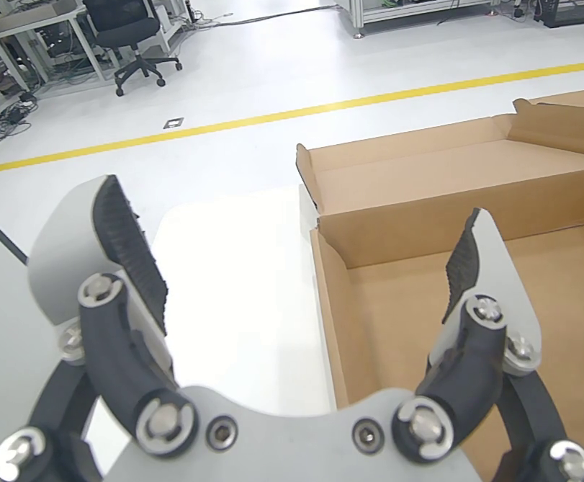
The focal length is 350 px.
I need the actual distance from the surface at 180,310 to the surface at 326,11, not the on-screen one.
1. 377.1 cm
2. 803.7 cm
1.

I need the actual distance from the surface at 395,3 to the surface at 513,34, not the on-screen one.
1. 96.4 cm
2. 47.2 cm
1.

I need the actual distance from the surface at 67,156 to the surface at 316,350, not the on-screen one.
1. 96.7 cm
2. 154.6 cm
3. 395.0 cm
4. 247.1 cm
4.

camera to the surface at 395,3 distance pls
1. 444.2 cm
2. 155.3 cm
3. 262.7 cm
3.

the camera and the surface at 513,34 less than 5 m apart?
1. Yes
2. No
1.

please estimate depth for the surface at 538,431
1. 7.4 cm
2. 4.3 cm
1.

